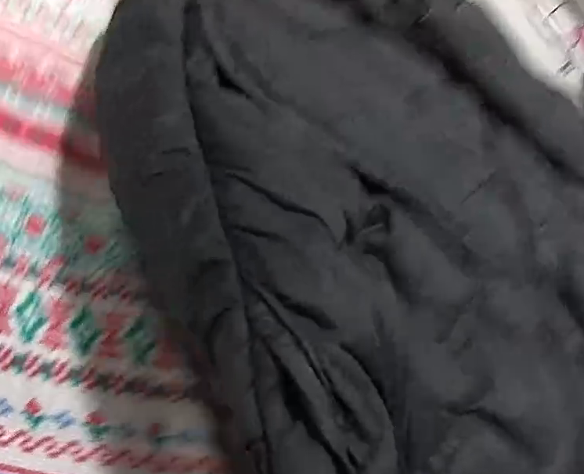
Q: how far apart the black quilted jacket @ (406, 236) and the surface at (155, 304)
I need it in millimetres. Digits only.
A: 107
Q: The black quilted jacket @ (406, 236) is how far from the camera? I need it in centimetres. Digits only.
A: 19.9
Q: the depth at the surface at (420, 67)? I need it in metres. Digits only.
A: 0.310
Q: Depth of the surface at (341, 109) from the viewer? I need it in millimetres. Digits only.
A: 217
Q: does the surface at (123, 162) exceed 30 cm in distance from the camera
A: no
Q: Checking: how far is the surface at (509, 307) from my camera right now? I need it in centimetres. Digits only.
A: 22.8
